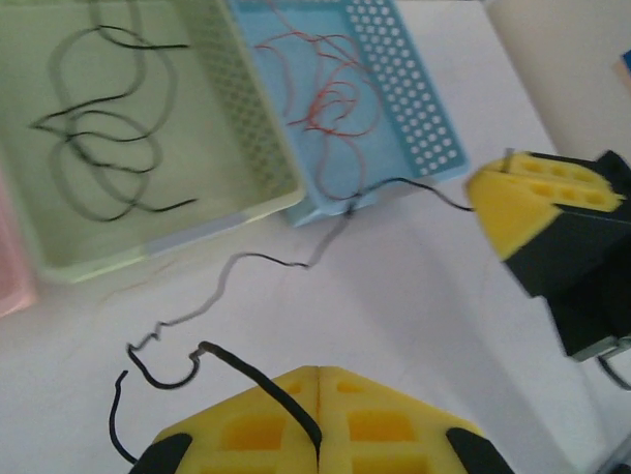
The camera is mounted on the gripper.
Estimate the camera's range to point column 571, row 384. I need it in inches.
~21.2 inches.
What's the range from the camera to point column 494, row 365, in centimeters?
~49.5 centimeters.
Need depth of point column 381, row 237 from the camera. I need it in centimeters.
~47.6 centimeters.
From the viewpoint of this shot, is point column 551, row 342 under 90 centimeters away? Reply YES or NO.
YES.
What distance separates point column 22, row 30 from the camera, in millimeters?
~366 millimeters.
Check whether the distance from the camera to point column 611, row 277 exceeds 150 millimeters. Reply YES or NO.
YES.
